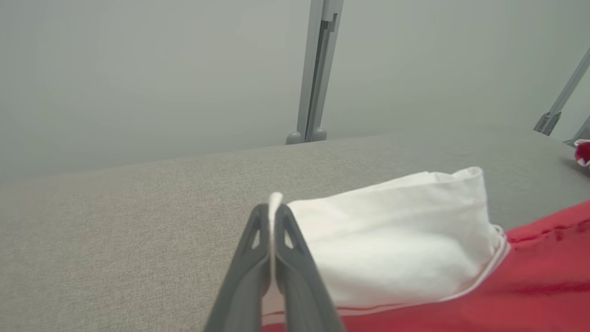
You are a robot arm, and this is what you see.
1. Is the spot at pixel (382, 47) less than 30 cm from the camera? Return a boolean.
false
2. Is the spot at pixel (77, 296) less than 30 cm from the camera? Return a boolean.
true
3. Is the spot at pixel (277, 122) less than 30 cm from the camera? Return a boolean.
false
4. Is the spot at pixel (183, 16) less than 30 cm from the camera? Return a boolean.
false
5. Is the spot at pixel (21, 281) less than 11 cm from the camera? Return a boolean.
false
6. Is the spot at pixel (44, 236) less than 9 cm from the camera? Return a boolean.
false
